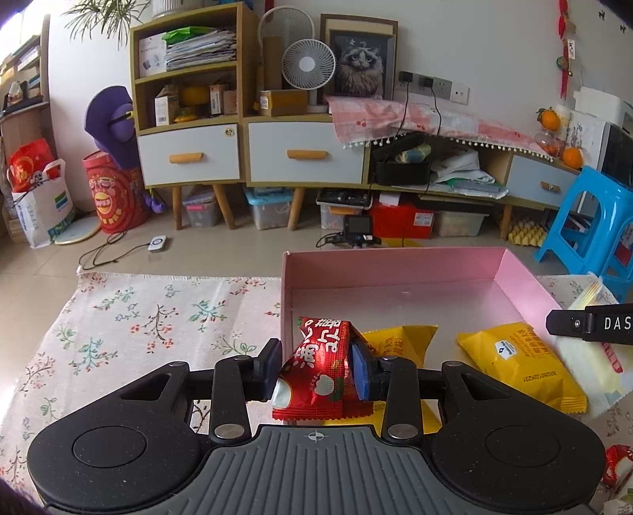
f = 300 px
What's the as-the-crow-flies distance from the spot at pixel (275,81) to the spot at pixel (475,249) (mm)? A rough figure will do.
876
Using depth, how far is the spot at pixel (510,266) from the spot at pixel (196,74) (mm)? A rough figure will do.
1112
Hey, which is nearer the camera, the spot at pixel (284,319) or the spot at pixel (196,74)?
spot at pixel (284,319)
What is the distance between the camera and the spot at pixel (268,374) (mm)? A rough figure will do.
100
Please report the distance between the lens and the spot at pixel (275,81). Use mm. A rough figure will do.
831
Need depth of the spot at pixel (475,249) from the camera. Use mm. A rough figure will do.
287
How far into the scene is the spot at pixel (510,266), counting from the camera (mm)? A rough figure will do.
281
